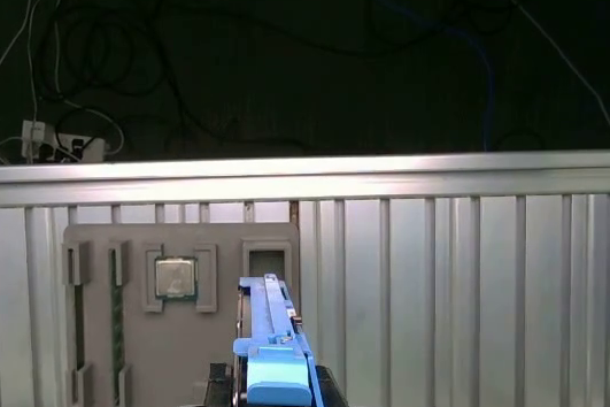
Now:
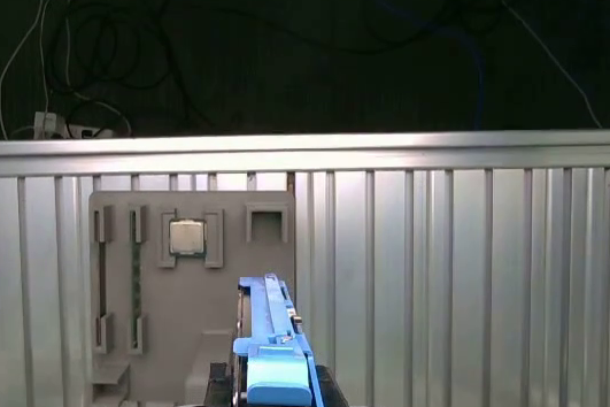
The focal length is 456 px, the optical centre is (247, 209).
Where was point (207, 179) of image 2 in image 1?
[198, 210]
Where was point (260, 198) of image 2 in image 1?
[259, 232]
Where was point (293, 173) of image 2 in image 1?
[296, 201]
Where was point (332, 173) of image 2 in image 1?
[341, 201]
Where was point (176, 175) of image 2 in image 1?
[163, 205]
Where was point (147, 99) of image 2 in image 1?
[141, 106]
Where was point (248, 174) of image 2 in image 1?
[245, 203]
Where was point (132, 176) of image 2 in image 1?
[113, 206]
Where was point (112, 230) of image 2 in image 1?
[89, 270]
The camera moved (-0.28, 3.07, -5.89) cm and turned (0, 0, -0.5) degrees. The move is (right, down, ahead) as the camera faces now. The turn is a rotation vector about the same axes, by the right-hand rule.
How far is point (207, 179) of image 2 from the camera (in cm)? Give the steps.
In image 1: (198, 210)
Lens distortion: small
Without the rotation = (198, 210) rotated by (0, 0, 0.5) degrees = (198, 210)
Shift in y = 210 - 179 = 31 px
Pixels from centre = 210 - 209 = 1 px
Depth = (focal length × move down - pixels from centre × move ahead) / shift = (456 × 3.07 - 1 × (-5.89)) / 31 = (1399.92 - (-5.89)) / 31 = 1405.81 / 31 = 45.3 cm
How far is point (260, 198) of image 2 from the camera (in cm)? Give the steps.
In image 1: (259, 232)
Lens distortion: small
Without the rotation = (259, 232) rotated by (0, 0, 0.5) degrees = (259, 232)
Shift in y = 232 - 198 = 34 px
Pixels from centre = 232 - 209 = 23 px
Depth = (focal length × move down - pixels from centre × move ahead) / shift = (456 × 3.07 - 23 × (-5.89)) / 34 = (1399.92 - (-135.47)) / 34 = 1535.39 / 34 = 45.2 cm
